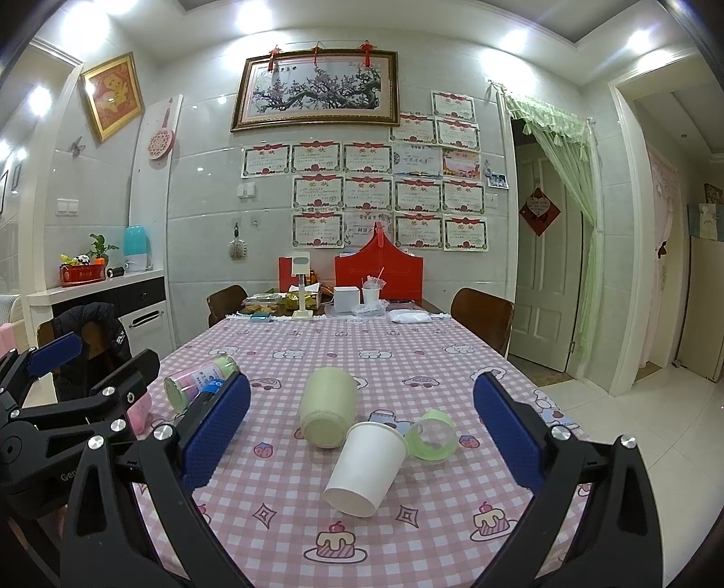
From where this photo was taken, how far away is the green tape roll seen at column 431, row 435, in metres? Just the number.
Answer: 0.310
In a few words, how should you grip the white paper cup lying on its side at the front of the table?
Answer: Gently, without crushing its sides
How wide does the hand have to open to take the pale green cup seen at column 327, row 406, in metres? Just the number.
Answer: 0.074
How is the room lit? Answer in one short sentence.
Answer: The room is brightly lit by ceiling lights that reflect off the glossy wall tiles.
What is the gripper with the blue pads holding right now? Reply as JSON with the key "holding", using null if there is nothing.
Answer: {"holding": null}
